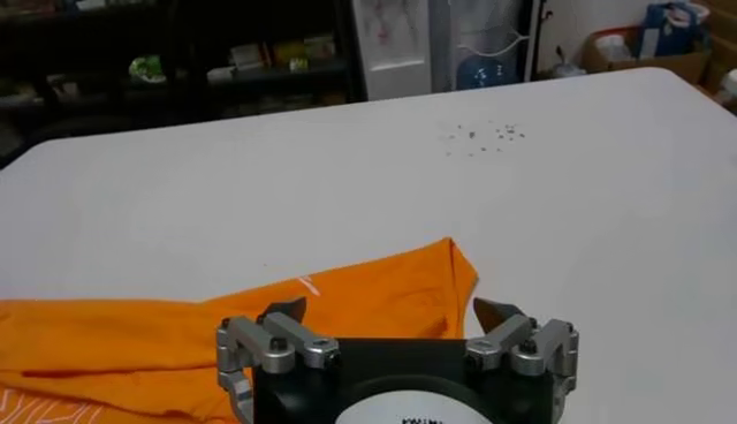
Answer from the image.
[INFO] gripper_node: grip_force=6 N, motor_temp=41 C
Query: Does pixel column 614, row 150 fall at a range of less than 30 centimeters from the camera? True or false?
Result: False
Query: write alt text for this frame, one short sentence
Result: A robot gripper reaches over a crumpled orange cloth on a white table.
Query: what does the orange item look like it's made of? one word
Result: Fabric
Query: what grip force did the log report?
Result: 6 N
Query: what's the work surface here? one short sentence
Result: It's a plain white tabletop with some small dark specks near the far side.
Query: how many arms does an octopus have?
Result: Eight arms
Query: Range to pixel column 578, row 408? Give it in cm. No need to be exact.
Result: 27 centimeters
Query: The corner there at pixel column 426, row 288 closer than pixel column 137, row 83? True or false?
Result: True
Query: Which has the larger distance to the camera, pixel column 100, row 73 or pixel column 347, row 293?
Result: Pixel column 100, row 73
